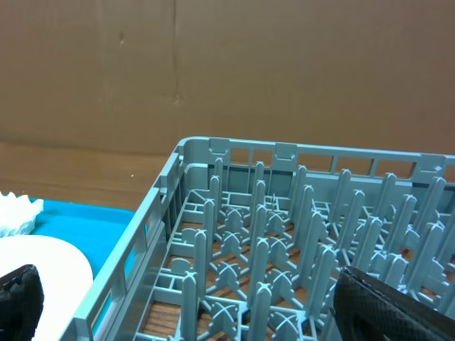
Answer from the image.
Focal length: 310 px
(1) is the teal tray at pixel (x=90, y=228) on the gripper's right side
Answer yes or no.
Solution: no
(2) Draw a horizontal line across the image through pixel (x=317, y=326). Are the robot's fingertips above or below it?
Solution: above
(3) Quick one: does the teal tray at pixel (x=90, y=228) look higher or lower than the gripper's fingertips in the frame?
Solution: higher
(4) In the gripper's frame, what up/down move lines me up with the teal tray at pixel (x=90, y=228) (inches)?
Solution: down: 6.8
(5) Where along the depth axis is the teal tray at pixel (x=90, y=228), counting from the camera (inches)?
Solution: 16.3
